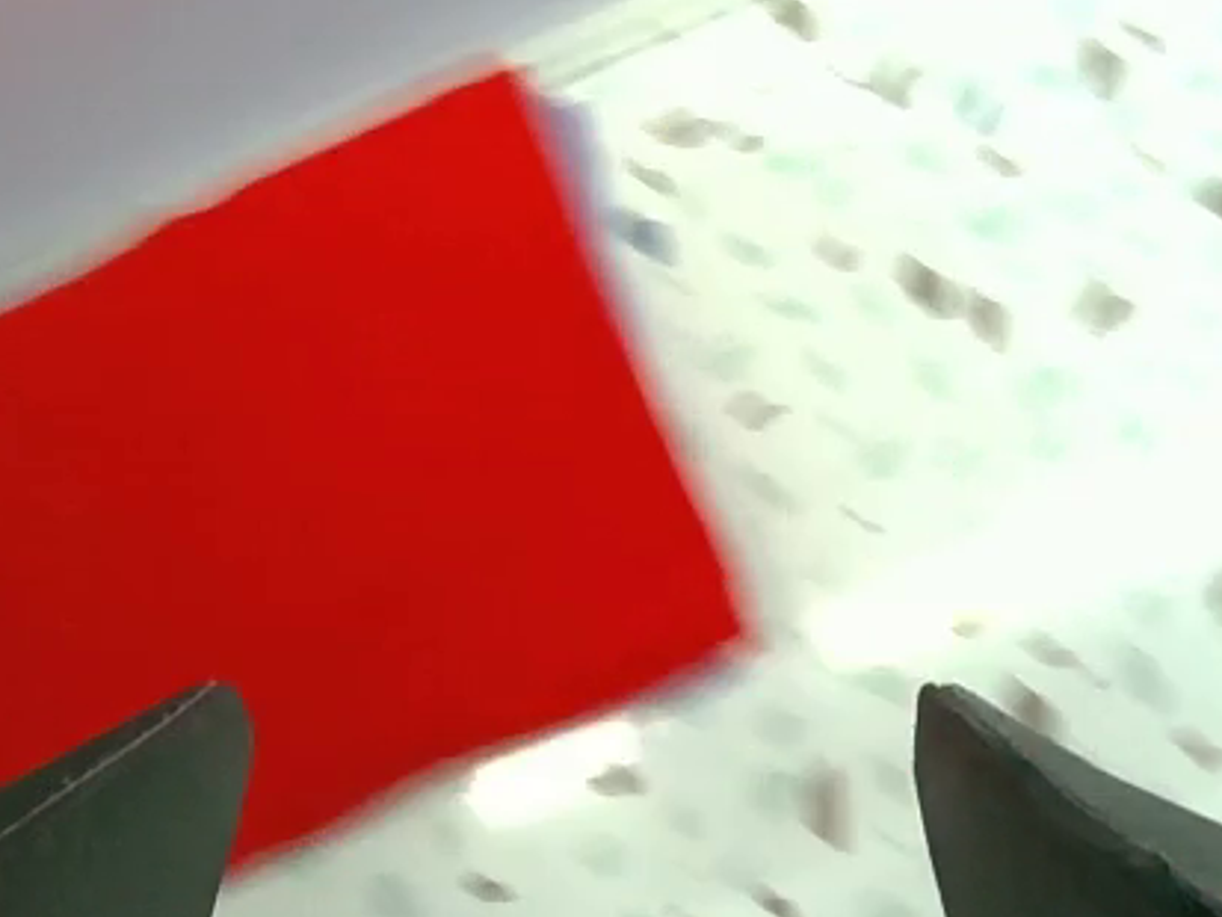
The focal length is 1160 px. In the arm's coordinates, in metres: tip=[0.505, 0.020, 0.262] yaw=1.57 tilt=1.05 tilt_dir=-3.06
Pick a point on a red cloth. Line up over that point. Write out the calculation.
Red cloth: pixel (329, 457)
Where the gripper would land: (708, 740)
Error right in the image: about -0.124 m
Error up in the image: about 0.093 m
Image right, in the arm's axes = (cos(yaw), sin(yaw)) = (cos(1.57), sin(1.57)) = (0.001, 1.000)
Image up, in the arm's axes = (-sin(yaw), cos(yaw)) = (-1.000, 0.001)
Move = error right * image right + error up * image up = -0.124 * (0.001, 1.000) + 0.093 * (-1.000, 0.001) = (-0.093, -0.124) m
New position = tip + move = (0.505, 0.020) + (-0.093, -0.124) = (0.412, -0.104) m
Distance to move = sqrt((-0.093)^2 + (-0.124)^2) = 0.155 m
Lined up already (within 0.02 m)? 0.155 >= 0.02, so no
